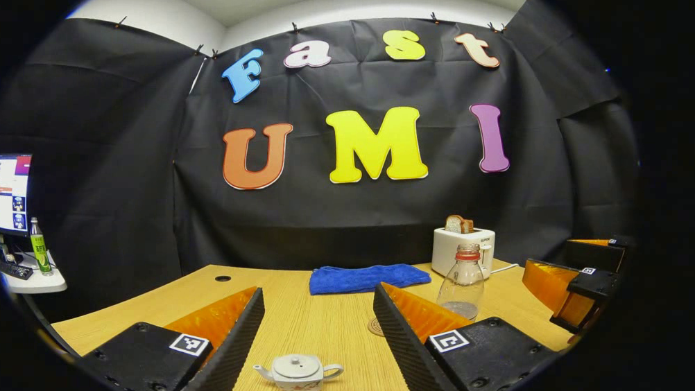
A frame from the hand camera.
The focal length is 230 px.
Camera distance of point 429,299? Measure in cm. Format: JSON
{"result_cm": 43.2}
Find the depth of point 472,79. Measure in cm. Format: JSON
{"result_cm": 66.4}
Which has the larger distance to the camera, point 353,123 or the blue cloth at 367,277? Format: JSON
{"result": "point 353,123"}
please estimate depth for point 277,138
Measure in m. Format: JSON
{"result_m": 0.741}
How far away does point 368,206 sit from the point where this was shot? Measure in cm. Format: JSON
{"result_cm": 68.6}
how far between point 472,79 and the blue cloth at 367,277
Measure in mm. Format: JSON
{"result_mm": 916}
